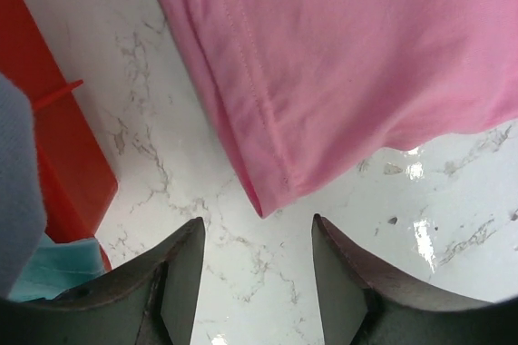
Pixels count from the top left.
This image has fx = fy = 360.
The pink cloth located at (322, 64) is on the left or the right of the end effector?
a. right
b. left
a
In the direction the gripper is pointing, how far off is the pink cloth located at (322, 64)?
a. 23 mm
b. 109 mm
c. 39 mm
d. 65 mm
d
